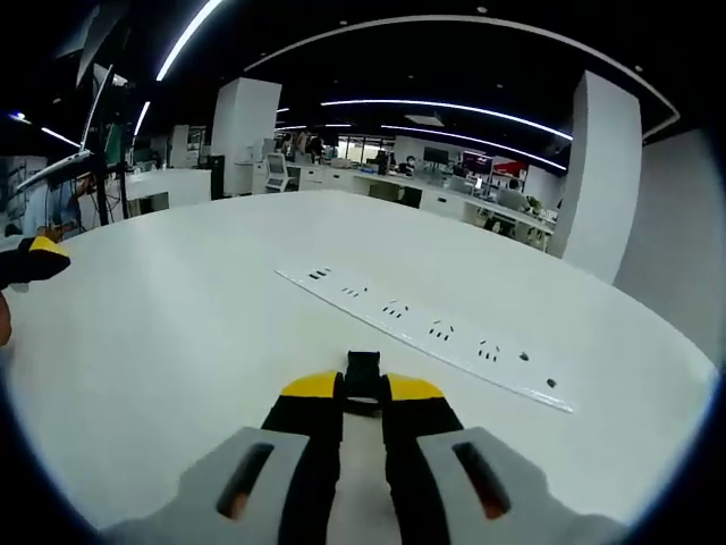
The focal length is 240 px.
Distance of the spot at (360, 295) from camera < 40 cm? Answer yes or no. Yes
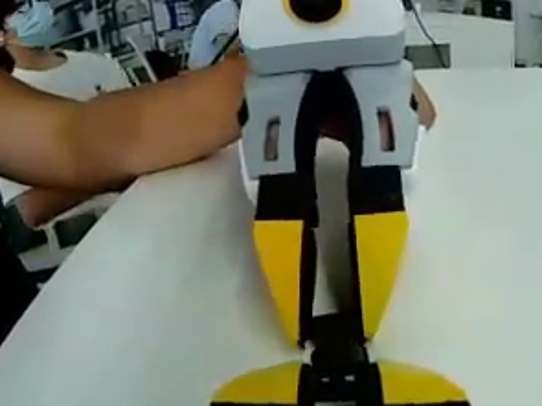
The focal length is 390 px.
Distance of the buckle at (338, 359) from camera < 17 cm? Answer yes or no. Yes
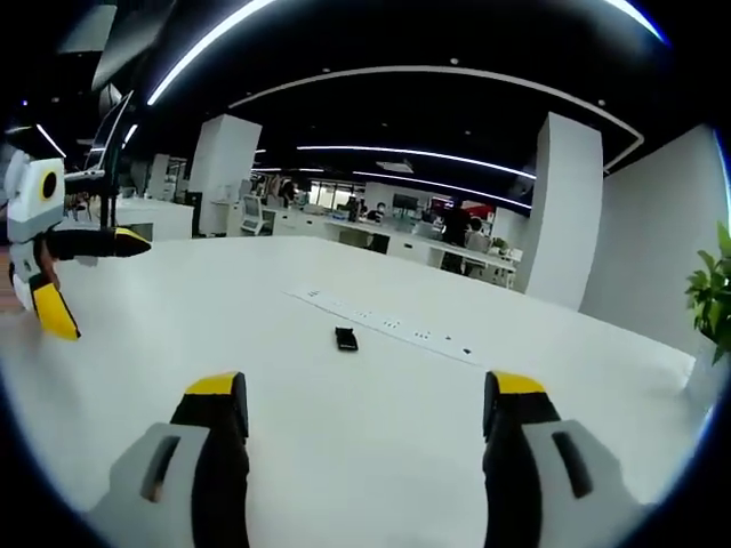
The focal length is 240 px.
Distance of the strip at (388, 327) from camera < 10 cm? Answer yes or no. No
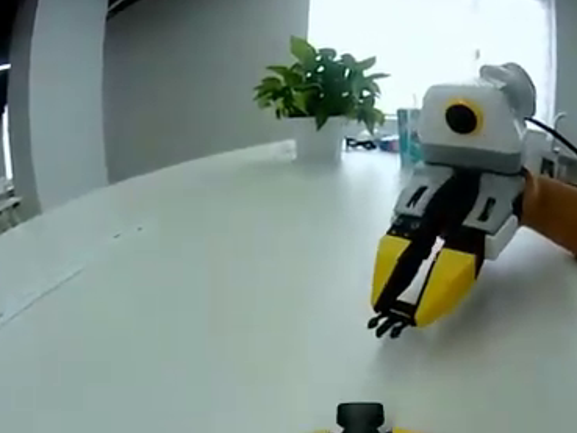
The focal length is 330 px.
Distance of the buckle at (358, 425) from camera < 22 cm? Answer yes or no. Yes
